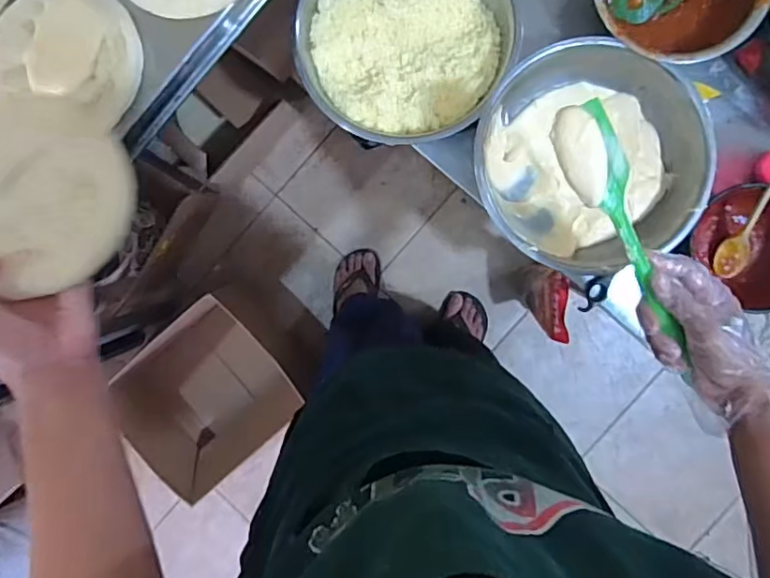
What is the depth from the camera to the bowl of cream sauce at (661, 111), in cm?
66.5
